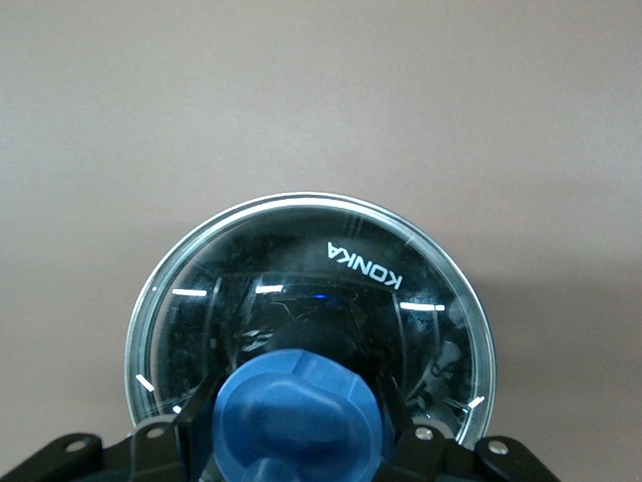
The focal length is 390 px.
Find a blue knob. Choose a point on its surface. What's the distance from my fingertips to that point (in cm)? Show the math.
Where the fingertips would meet: at (299, 392), depth ≈ 16.4 cm
Blue knob: at (302, 416), depth ≈ 12.3 cm
Forward = object depth - fingertip depth = 12.3 - 16.4 = -4.1 cm
Right of the fingertips ≈ 0.3 cm
Down from the fingertips ≈ -0.8 cm
Distance = sqrt(forward^2 + right^2 + down^2) = sqrt((-4.1)^2 + 0.3^2 + (-0.8)^2) = 4.2 cm
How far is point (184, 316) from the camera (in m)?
0.176
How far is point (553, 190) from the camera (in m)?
0.258
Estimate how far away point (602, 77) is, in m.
0.251
